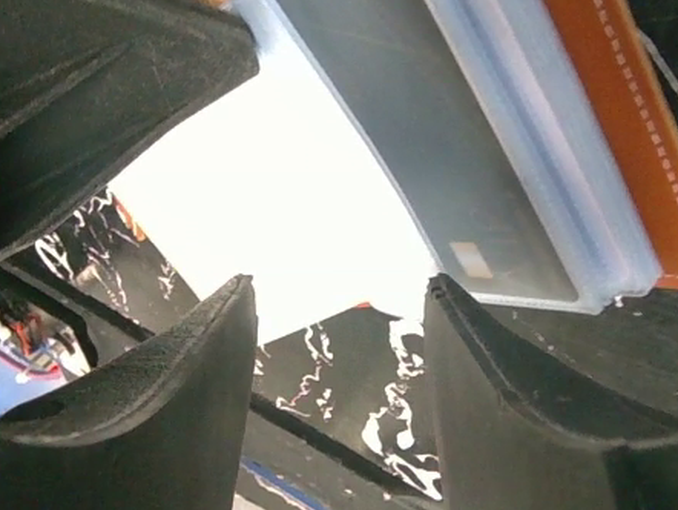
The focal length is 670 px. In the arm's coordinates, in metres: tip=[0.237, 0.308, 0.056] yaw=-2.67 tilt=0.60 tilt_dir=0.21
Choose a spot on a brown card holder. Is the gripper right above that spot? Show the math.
Brown card holder: at (645, 155)
Going straight down, the gripper lands at: (399, 214)
Offset right in the picture ≈ 0.048 m
Offset up in the picture ≈ 0.035 m
Picture right, in the arm's axes = (cos(yaw), sin(yaw)) = (cos(-2.67), sin(-2.67)) = (-0.891, -0.454)
Picture up, in the arm's axes = (-sin(yaw), cos(yaw)) = (0.454, -0.891)
Move = offset right × picture right + offset up × picture up = 0.048 × (-0.891, -0.454) + 0.035 × (0.454, -0.891) = (-0.027, -0.053) m
New position = tip + move = (0.237, 0.308) + (-0.027, -0.053) = (0.210, 0.255) m
Distance to move = √((-0.027)² + (-0.053)²) = 0.059 m
Lined up (within 0.02 m)? 0.059 ≥ 0.02, so no
